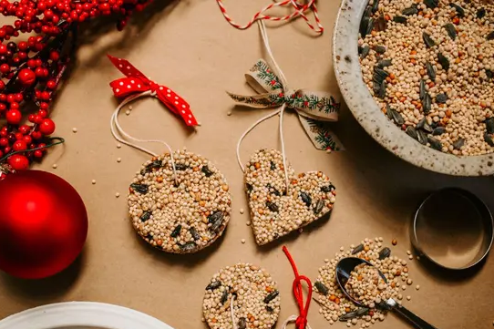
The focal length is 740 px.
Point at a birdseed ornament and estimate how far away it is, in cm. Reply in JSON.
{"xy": [273, 168], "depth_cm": 54.9}
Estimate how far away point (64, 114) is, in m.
0.56
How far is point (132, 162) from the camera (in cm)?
56.0
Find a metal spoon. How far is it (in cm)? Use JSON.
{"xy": [409, 315], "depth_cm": 54.7}
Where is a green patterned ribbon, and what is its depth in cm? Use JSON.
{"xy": [294, 100], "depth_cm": 54.9}
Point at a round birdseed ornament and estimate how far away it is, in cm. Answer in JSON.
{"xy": [180, 202], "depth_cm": 54.3}
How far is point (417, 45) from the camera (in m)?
0.54
